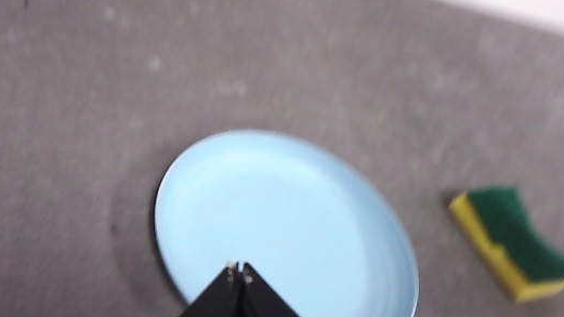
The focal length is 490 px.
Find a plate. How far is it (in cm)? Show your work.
Position in the image: (265, 200)
Edge pixels: (158, 189), (417, 282)
Span in pixels = √((417 - 158)² + (282 - 189)²) = 275 px
Actual span ≈ 21.1 cm
Distance from the camera = focal length · actual span / span in pixels = 490 · 21.1 / 275 = 37.6 cm
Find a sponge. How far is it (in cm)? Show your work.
Position in the image: (532, 271)
Edge pixels: (486, 261), (531, 225)
Span in pixels = √((531 - 486)² + (261 - 225)²) = 58 px
Actual span ≈ 5.0 cm
Distance from the camera = focal length · actual span / span in pixels = 490 · 5.0 / 58 = 42.2 cm
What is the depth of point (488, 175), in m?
0.55
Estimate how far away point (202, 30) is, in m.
0.54
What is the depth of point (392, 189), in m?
0.48
